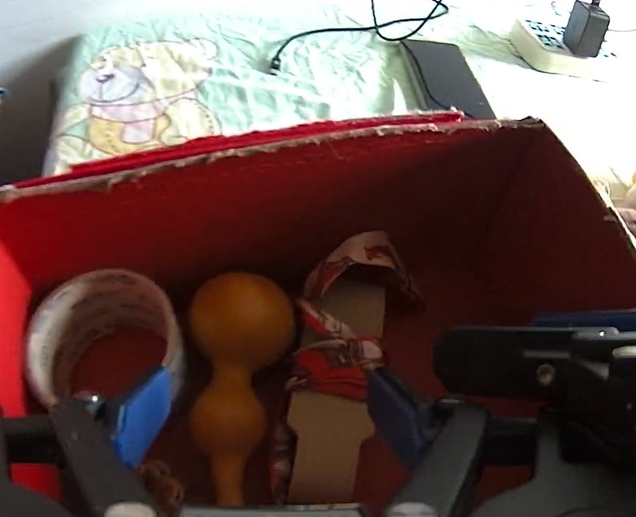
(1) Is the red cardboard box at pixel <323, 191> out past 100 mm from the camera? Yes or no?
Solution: yes
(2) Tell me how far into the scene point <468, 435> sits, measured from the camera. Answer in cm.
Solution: That's 8.8 cm.
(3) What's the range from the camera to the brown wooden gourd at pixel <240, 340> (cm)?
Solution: About 23.8 cm from the camera.
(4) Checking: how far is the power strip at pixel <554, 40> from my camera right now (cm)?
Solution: I'd estimate 52.4 cm.
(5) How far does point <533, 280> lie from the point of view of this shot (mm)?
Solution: Roughly 268 mm.
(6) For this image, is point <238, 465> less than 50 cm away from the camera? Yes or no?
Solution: yes
